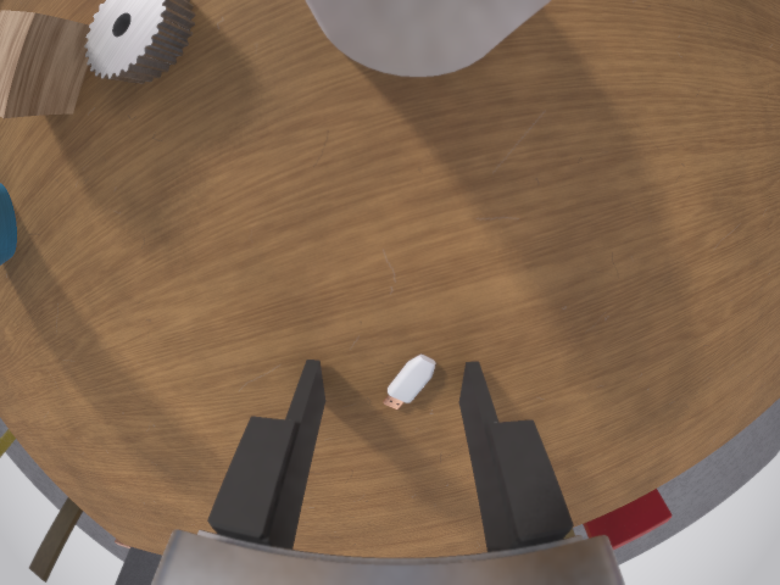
distance camera pixel x=606, y=68
Answer in centimeters.
8.9
Are my finger tips less than 30 cm off from the gear @ x=141, y=42?
Yes.
On which side, left or right, of the fingers is pixel x=606, y=68?
right
Side offset from my fingertips to the plug @ x=410, y=382 in centimeters? Count right as positive.
0.7
how far is pixel x=478, y=133 away from the gripper tips
Answer in centimeters.
10.4
